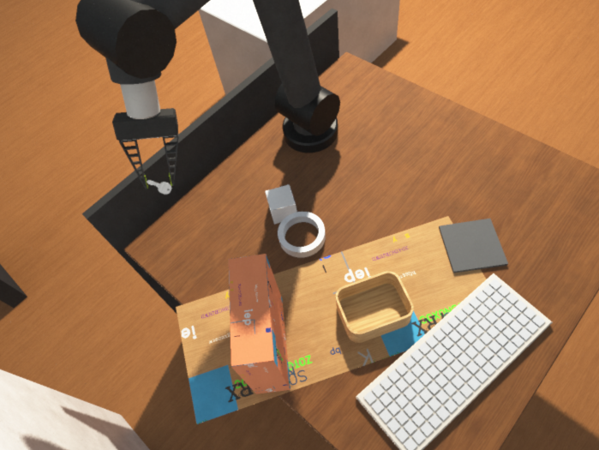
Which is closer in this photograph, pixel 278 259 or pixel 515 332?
pixel 515 332

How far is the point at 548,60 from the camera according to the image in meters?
2.047

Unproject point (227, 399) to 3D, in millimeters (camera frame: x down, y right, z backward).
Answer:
(319, -131, -831)

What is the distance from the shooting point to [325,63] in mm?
1307

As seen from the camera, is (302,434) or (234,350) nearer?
(234,350)

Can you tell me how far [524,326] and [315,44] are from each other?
0.855m

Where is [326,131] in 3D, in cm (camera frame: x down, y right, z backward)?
(-22.4, 6.5, -109.6)

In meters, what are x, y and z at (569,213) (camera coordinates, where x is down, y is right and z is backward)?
(-0.025, 0.560, -0.954)

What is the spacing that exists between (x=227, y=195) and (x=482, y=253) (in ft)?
1.876

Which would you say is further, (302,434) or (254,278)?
(302,434)

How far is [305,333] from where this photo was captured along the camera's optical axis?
0.879m

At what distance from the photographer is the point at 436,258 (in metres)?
0.932

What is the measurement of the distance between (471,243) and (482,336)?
0.640 ft

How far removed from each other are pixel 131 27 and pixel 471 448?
0.837m

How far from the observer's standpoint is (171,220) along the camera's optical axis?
1052 mm

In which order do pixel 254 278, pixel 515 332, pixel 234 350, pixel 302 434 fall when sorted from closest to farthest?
pixel 234 350 → pixel 254 278 → pixel 515 332 → pixel 302 434

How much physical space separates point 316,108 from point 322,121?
54mm

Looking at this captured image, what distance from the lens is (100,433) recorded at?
113.8 centimetres

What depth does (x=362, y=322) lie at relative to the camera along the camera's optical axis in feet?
2.873

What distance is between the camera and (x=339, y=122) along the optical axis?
115.4cm

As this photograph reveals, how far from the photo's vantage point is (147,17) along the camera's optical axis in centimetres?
65.6

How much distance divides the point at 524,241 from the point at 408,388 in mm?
391

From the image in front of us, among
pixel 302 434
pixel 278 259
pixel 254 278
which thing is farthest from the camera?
pixel 302 434
